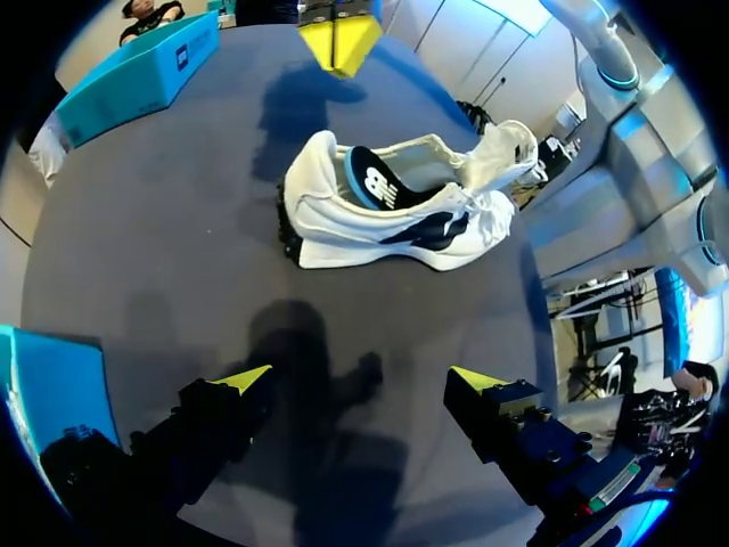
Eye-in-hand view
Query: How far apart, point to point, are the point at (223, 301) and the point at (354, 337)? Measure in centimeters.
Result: About 13.1 cm.
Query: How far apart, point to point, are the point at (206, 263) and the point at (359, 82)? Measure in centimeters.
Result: About 45.1 cm.
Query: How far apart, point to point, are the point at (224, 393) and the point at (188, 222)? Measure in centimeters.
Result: About 22.7 cm.
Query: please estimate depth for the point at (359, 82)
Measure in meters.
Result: About 0.376 m.
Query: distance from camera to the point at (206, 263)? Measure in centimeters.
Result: About 20.4 cm.
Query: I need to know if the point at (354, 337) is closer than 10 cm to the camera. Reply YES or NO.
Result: NO.
